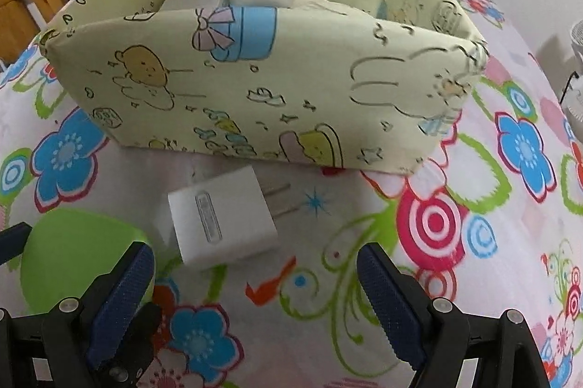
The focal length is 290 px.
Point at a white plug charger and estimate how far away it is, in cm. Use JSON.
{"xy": [220, 222], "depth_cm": 12.9}
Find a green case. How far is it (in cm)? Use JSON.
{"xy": [71, 254], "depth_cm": 12.6}
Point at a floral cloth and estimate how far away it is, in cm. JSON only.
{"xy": [465, 222], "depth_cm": 13.9}
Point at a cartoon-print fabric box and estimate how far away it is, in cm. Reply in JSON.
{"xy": [257, 92], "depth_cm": 11.1}
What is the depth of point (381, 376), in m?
0.11
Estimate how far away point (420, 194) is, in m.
0.15
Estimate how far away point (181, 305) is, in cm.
13.3
